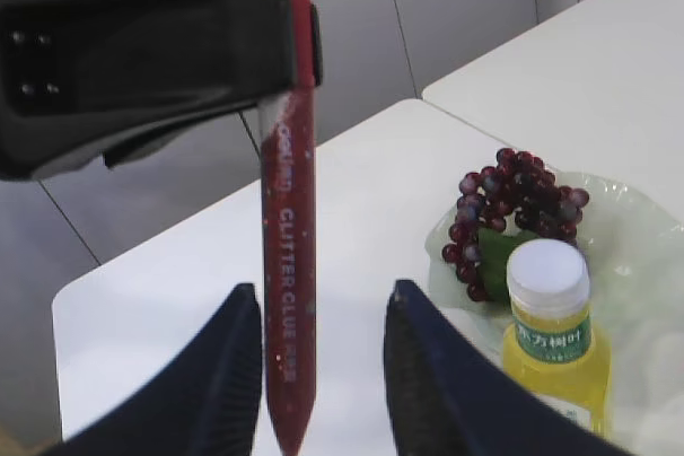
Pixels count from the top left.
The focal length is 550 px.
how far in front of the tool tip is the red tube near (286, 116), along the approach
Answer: 18 millimeters
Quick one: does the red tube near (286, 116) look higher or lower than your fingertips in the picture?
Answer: higher
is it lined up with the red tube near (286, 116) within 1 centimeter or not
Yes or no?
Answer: no
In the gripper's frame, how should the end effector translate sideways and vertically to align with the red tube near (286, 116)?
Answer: left 7 millimeters, then up 36 millimeters
